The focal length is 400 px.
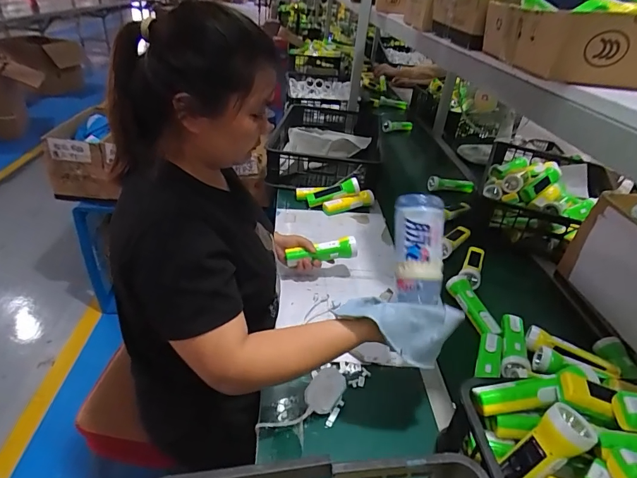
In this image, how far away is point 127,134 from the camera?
0.644m

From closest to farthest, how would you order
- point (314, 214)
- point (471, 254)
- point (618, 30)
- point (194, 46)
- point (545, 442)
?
point (618, 30) → point (545, 442) → point (194, 46) → point (471, 254) → point (314, 214)

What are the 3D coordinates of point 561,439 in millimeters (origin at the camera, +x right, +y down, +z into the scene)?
(291, 239, 473)

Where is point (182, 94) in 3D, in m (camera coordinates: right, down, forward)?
(-0.199, -0.211, 0.578)

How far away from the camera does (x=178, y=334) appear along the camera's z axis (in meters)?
0.573

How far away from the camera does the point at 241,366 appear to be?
57.4cm

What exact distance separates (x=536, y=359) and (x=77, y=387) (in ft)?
6.309

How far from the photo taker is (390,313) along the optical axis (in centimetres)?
60.4

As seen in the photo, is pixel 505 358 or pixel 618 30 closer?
pixel 618 30

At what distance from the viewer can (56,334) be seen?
1893mm

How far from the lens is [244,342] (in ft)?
1.905

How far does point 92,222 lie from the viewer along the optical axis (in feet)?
5.654

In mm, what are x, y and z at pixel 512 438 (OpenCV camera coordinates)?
(270, 278, 551)

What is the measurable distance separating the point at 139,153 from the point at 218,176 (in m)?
0.146

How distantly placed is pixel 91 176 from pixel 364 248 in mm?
1133

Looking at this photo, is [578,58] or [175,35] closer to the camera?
[578,58]

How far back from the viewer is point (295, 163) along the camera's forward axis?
1428mm

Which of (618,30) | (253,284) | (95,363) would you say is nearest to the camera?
(618,30)

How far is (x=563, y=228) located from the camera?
1.113 meters

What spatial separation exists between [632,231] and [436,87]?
1.567 m

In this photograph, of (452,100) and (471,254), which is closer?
(471,254)

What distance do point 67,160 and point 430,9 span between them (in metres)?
1.396

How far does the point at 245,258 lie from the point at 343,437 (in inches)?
13.22
